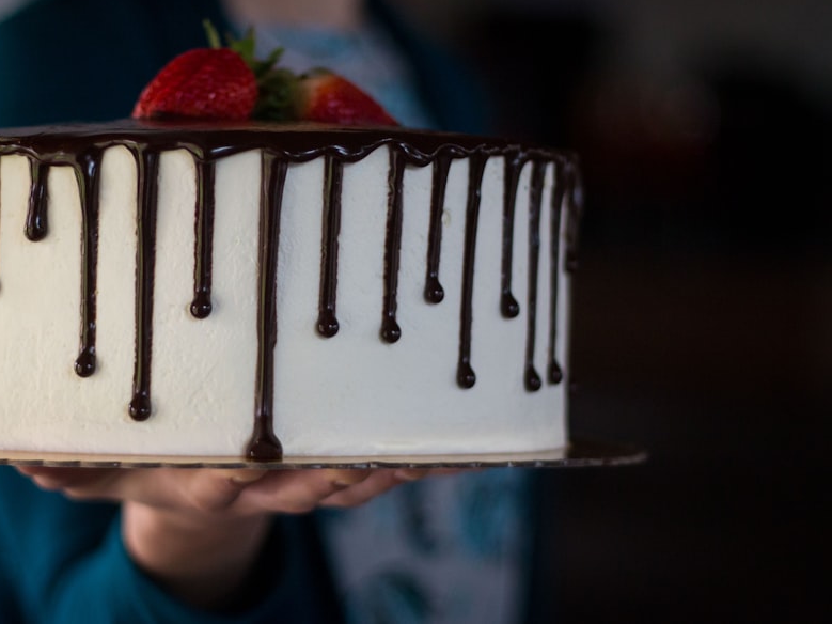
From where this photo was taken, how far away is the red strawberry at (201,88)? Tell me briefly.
62.2 centimetres, roughly.
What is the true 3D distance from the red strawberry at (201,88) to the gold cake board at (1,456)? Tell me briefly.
Roughly 13.1 centimetres.
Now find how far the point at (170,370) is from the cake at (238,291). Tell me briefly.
approx 3.2 centimetres
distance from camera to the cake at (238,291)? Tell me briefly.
Depth: 60.1 centimetres.
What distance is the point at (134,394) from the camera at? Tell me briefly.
Somewhere near 60.3 centimetres.
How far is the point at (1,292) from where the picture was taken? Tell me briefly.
Around 61.9 centimetres.
